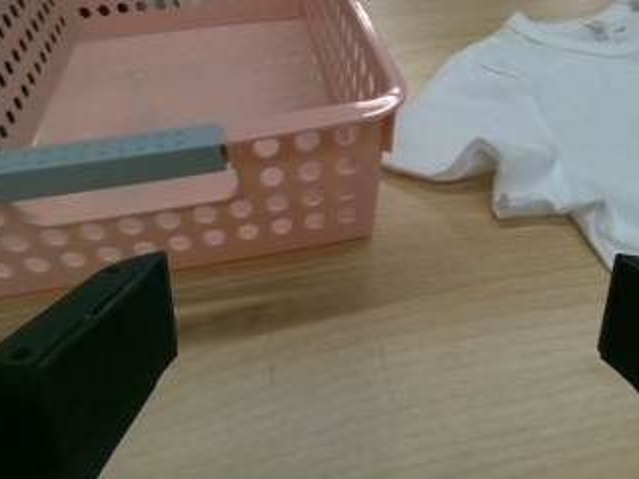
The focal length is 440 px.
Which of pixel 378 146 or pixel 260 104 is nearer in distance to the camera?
pixel 378 146

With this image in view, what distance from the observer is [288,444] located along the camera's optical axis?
0.162m

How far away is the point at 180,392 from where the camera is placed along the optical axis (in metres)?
0.178

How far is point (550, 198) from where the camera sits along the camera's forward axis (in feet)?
0.753

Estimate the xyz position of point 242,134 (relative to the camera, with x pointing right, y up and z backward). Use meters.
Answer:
(-0.027, 0.037, -0.157)

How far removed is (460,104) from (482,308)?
163 millimetres

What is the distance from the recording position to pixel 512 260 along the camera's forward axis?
20.6 cm

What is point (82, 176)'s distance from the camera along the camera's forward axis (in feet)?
0.517

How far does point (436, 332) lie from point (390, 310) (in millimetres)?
22

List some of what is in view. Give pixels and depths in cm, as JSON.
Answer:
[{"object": "grey handle", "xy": [92, 158], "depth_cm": 15.3}, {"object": "basket", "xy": [344, 110], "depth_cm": 16.0}]

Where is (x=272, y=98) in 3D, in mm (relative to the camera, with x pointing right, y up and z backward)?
(-33, 100, -311)

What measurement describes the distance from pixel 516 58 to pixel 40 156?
0.325 m

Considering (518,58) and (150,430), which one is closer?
(150,430)

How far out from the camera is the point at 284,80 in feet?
1.070

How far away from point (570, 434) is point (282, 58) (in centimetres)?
31.6

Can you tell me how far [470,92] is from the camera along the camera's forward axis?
0.302m

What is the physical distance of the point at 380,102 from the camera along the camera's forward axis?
0.523ft
